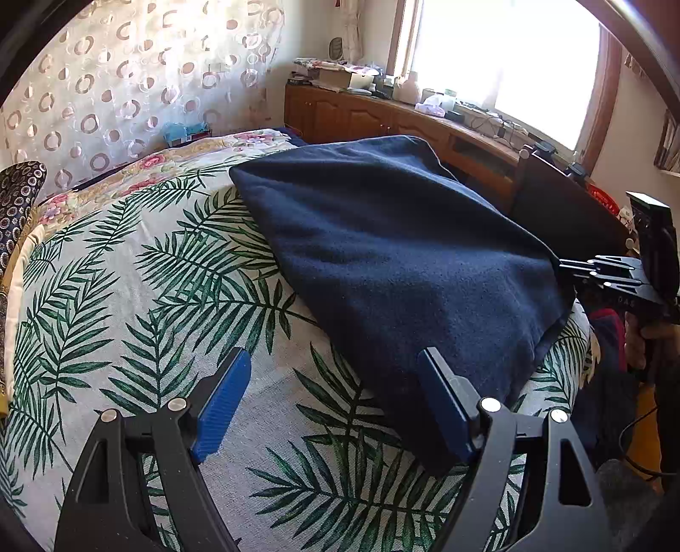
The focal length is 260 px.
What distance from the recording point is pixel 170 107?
121.7 cm

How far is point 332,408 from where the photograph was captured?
128 mm

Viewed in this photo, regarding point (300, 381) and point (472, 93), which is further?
point (472, 93)

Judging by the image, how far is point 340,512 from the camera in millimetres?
91

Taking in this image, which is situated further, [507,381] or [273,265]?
[273,265]

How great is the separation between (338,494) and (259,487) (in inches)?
1.48

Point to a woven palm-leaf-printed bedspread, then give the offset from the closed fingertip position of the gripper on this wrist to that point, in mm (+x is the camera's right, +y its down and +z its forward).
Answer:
(128, 297), offset (-154, -26, 21)

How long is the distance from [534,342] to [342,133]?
5.514 feet

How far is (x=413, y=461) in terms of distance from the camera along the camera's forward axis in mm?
112

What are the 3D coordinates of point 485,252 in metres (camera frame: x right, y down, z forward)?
(0.131, -0.029, 0.199)

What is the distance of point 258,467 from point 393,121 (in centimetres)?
149.6

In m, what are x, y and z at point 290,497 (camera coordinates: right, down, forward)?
(-0.021, 0.100, 0.094)

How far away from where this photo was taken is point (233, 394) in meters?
0.090

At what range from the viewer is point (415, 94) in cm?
119.6

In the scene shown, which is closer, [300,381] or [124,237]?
[300,381]

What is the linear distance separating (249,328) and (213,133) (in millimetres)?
1973

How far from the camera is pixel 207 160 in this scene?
92.5 cm

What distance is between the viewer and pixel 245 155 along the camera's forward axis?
3.198ft
